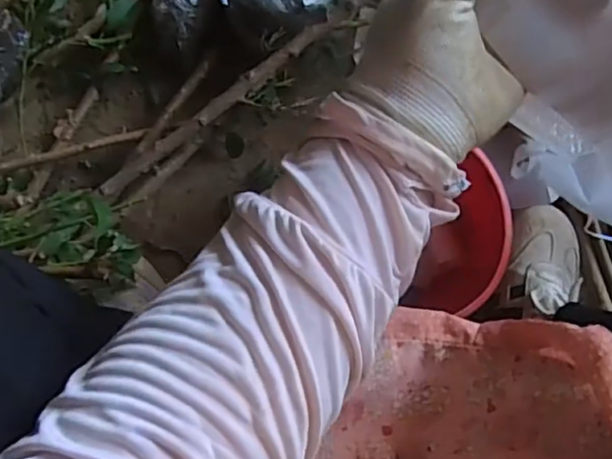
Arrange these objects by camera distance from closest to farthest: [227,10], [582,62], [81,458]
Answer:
[81,458] < [582,62] < [227,10]

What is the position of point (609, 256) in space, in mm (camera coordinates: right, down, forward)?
(317, 28, 639)

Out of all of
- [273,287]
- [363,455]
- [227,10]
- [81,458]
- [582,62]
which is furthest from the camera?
[227,10]

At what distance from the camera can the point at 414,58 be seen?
10.36 inches

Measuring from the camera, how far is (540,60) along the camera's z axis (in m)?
0.302

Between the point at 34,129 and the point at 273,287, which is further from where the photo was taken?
the point at 34,129

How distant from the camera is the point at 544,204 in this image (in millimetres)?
625

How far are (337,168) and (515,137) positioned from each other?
411 mm

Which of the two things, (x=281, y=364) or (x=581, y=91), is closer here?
(x=281, y=364)

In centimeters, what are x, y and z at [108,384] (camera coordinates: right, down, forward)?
(-7.6, 5.9, 24.8)

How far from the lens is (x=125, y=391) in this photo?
244mm

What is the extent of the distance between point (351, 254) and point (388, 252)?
0.019m

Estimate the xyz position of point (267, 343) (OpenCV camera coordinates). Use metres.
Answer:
(-0.015, 0.045, 0.251)

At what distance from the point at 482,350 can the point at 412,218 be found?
0.202 metres

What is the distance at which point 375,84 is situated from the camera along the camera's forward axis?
272 millimetres

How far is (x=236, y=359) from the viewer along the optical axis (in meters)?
0.246

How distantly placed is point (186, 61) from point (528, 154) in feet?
1.167

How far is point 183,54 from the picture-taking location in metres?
0.627

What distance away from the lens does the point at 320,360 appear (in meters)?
0.261

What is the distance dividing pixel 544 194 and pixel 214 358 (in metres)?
0.474

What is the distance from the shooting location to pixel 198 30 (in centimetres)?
61.8

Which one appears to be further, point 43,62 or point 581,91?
point 43,62

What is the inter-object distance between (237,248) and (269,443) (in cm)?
7.9
